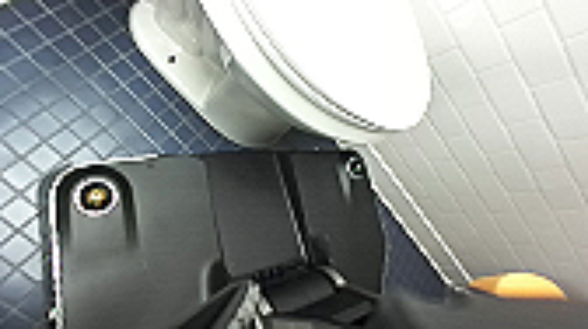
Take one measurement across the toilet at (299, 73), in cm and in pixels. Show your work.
True size: about 64.0 cm
Edges: (159, 73), (428, 73)
Size in the image = 428 - 159 = 269 px
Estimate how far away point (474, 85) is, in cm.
73.3
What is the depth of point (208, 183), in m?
0.551
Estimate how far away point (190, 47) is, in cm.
80.3
